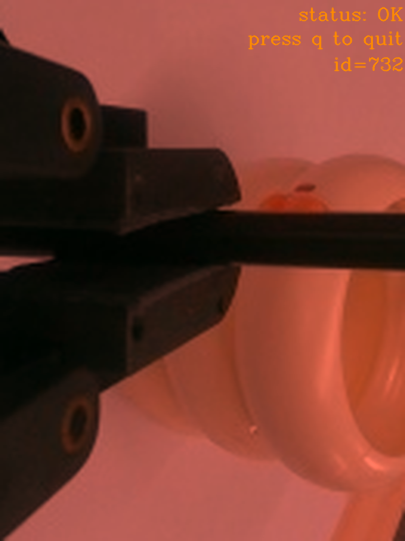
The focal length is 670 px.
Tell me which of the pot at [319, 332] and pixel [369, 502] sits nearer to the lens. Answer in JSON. {"result": "pot at [319, 332]"}
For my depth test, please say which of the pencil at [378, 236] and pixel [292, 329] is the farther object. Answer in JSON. {"result": "pixel [292, 329]"}
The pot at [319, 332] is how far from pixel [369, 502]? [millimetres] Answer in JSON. {"result_mm": 282}
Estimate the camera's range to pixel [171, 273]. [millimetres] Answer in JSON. {"result_mm": 89}
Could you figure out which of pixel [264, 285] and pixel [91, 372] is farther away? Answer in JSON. {"result": "pixel [264, 285]"}
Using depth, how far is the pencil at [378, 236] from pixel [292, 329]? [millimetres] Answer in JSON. {"result_mm": 99}
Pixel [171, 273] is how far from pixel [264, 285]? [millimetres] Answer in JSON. {"result_mm": 97}
